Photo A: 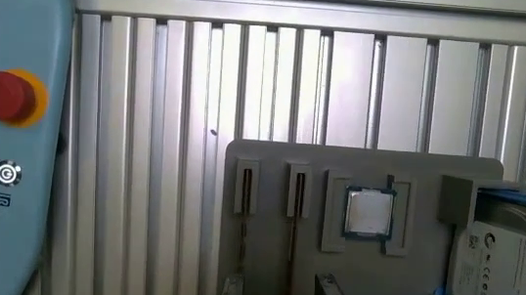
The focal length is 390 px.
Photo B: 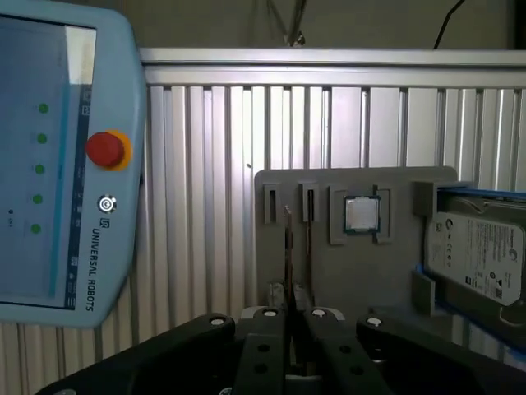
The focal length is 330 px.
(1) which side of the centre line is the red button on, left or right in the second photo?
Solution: Left.
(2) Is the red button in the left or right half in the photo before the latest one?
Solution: Left.
